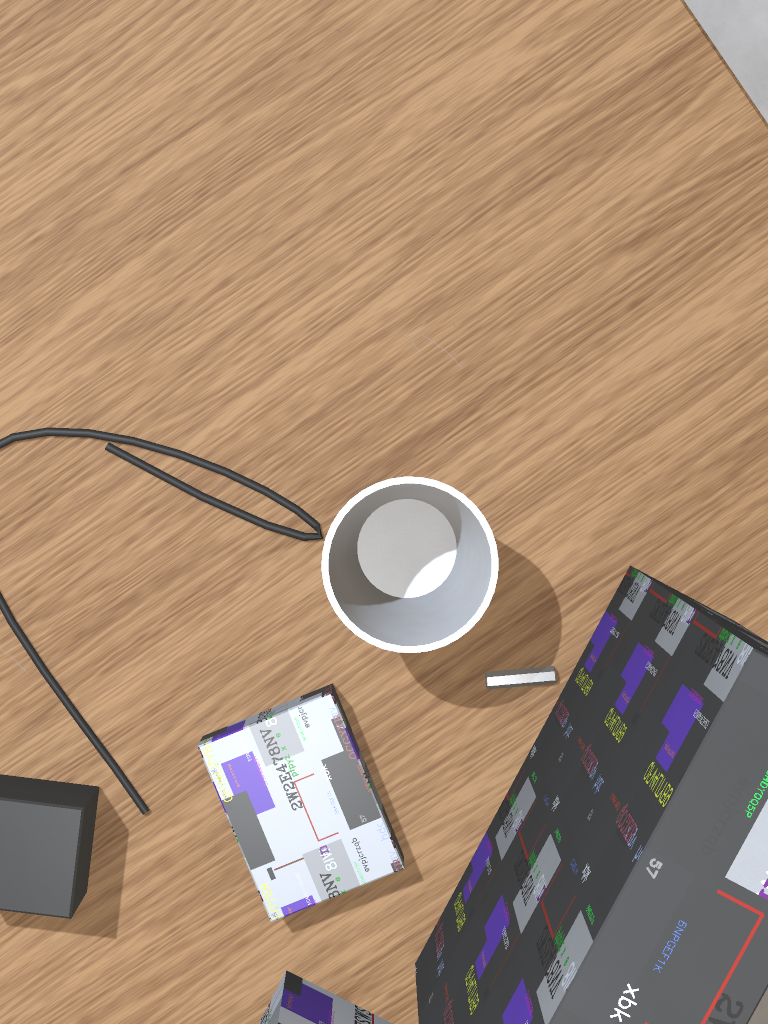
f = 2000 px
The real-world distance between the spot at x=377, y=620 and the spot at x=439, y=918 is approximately 17 cm.
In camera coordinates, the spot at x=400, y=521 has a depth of 95 cm.
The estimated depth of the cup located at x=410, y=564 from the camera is 95 cm.
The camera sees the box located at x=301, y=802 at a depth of 94 cm.
